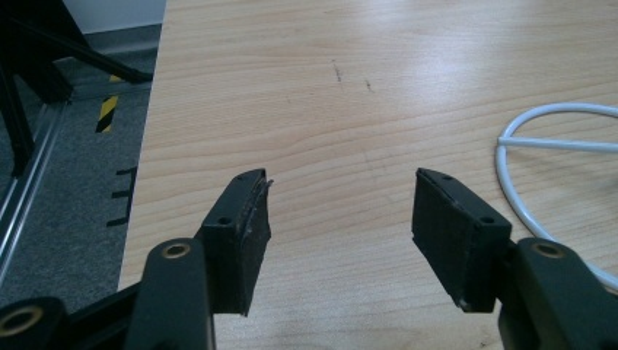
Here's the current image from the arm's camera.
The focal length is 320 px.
Q1. what's the real distance the spot at (407,206) to the spot at (379,273)
No need to be exact. Write numbers in words.
A1. Forty-three millimetres

Q2. what's the real distance the spot at (98,197) to the spot at (169,197)
No need to be exact. Write numbers in words.
A2. Eight hundred seventy-four millimetres

Q3. what's the real distance the spot at (61,56) to the spot at (112,94)
No need to be exact. Write numbers in words.
A3. One hundred eighty millimetres

Q4. Camera-to-spot at (61,56) range? No need to be exact. Write numbers in words.
A4. One thousand forty-six millimetres

Q5. Between the spot at (169,197) and the spot at (98,197), what's closest to the camera?
A5. The spot at (169,197)

